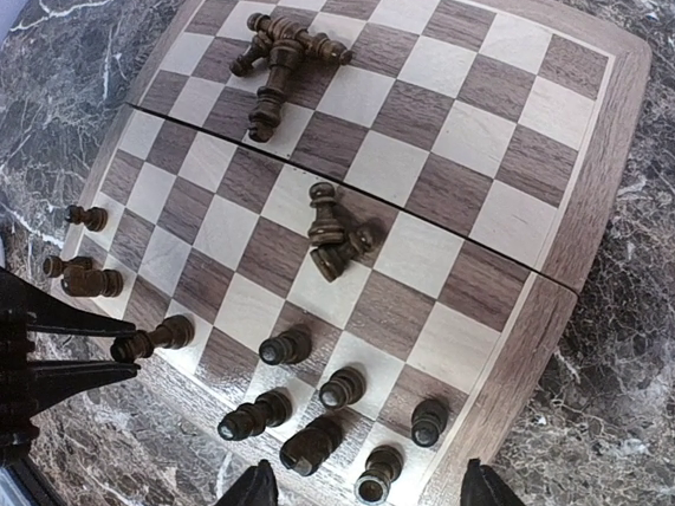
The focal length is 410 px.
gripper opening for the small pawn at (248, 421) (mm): 13
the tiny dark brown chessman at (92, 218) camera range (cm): 20.5
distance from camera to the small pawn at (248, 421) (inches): 5.8
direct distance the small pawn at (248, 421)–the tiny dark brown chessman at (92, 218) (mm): 162
